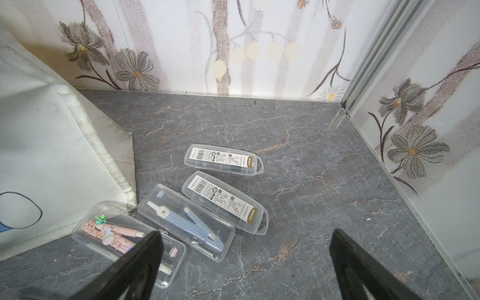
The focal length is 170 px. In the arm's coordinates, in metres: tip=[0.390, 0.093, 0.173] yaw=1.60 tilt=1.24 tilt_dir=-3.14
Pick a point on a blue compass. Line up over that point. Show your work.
Blue compass: pixel (185, 221)
Spot straight below the gripper: (234, 286)
Offset right in the picture ≈ -0.074 m
Offset up in the picture ≈ 0.067 m
Picture right, in the arm's axes = (cos(yaw), sin(yaw)) = (cos(1.60), sin(1.60)) = (-0.029, 1.000)
Picture up, in the arm's axes = (-sin(yaw), cos(yaw)) = (-1.000, -0.029)
Move = offset right · picture right + offset up · picture up = -0.074 · (-0.029, 1.000) + 0.067 · (-1.000, -0.029) = (-0.065, -0.076) m
Goal = tip + move = (0.390, 0.093) + (-0.065, -0.076) = (0.325, 0.017) m
Length of the move = √((-0.065)² + (-0.076)²) = 0.100 m
Lined up before the move (within 0.02 m)? 0.100 ≥ 0.02, so no
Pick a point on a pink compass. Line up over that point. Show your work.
Pink compass: pixel (122, 230)
Spot straight below the gripper: (234, 286)
Offset right in the picture ≈ -0.151 m
Offset up in the picture ≈ 0.049 m
Picture right, in the arm's axes = (cos(yaw), sin(yaw)) = (cos(1.60), sin(1.60)) = (-0.029, 1.000)
Picture up, in the arm's axes = (-sin(yaw), cos(yaw)) = (-1.000, -0.029)
Move = offset right · picture right + offset up · picture up = -0.151 · (-0.029, 1.000) + 0.049 · (-1.000, -0.029) = (-0.045, -0.152) m
Goal = tip + move = (0.390, 0.093) + (-0.045, -0.152) = (0.345, -0.059) m
Length of the move = √((-0.045)² + (-0.152)²) = 0.159 m
Lined up before the move (within 0.02 m)? 0.159 ≥ 0.02, so no
